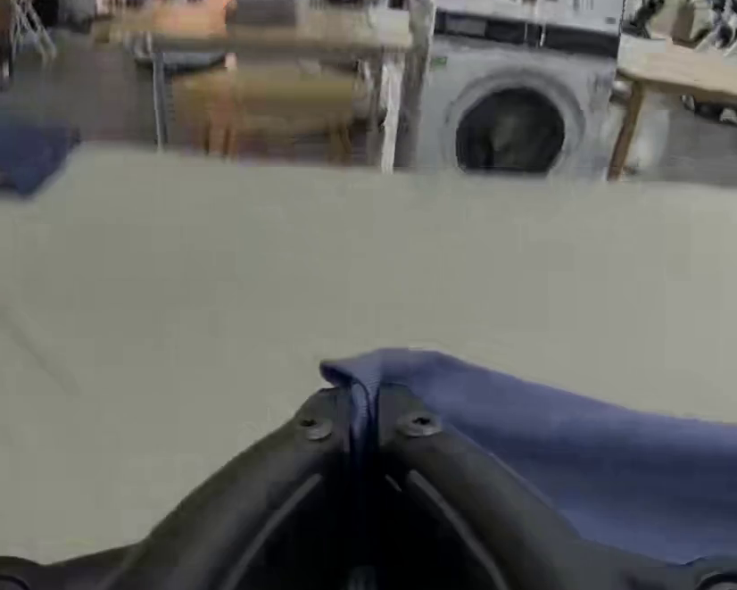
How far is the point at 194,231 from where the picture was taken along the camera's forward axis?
756mm

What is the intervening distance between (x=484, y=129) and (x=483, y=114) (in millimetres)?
53

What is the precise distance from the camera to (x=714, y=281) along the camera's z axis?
0.763 meters

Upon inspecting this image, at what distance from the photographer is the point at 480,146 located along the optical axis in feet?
4.828

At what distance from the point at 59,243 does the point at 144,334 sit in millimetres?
253

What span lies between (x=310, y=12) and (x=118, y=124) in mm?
1471

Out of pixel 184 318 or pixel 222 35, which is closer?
pixel 184 318

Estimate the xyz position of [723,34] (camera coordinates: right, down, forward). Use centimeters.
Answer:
(312.8, -202.8, 328.1)

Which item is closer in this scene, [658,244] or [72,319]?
[72,319]

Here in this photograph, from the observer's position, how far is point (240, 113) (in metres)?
1.539

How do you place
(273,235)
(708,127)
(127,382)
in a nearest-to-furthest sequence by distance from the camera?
(127,382) → (273,235) → (708,127)

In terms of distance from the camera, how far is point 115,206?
77.7 cm

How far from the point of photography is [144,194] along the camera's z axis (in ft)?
2.706

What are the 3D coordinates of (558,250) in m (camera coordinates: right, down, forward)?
(0.316, -0.065, 0.814)

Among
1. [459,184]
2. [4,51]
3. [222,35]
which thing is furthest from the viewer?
[4,51]

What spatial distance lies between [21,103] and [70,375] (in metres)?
2.993

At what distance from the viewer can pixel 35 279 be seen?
0.607 metres

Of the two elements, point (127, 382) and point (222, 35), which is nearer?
point (127, 382)

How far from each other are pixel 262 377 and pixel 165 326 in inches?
5.65

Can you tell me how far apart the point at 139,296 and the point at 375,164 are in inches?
50.83

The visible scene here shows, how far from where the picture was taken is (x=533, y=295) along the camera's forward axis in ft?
2.346

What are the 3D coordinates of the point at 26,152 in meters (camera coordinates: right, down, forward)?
(-0.661, -0.240, 0.806)

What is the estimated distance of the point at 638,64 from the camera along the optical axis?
1.386 meters
